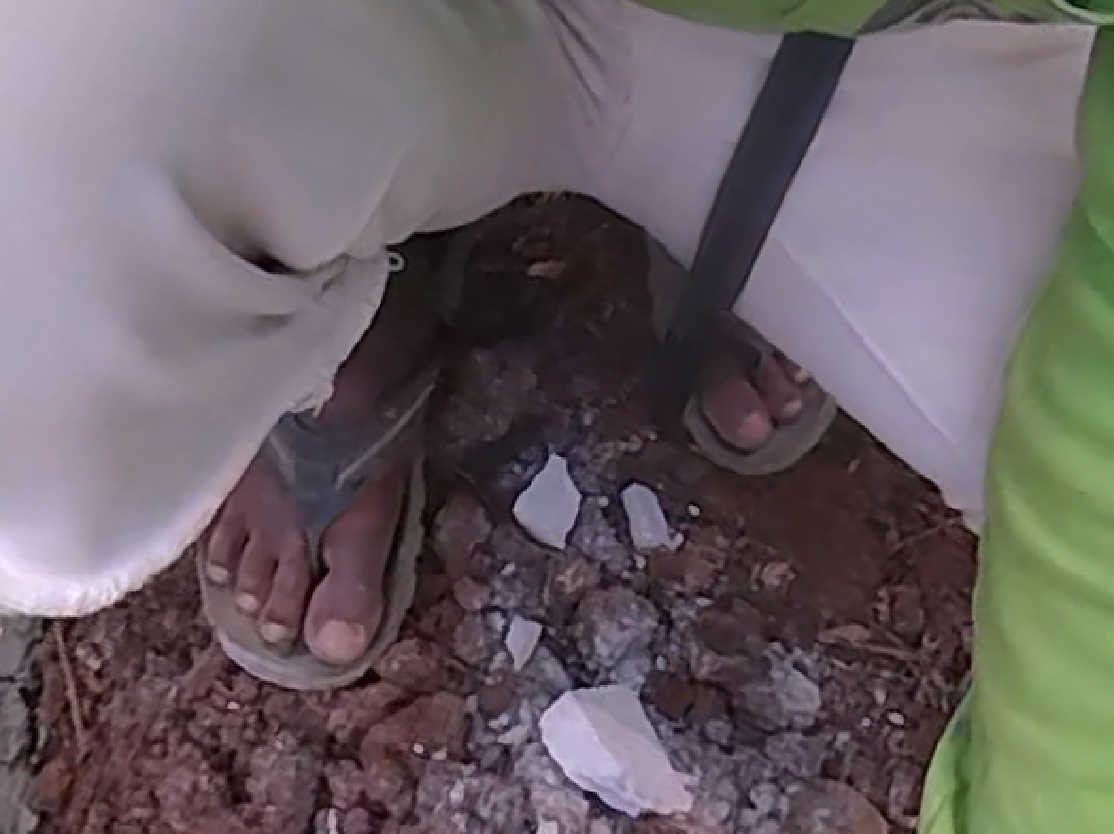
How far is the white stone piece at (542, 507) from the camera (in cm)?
63.2
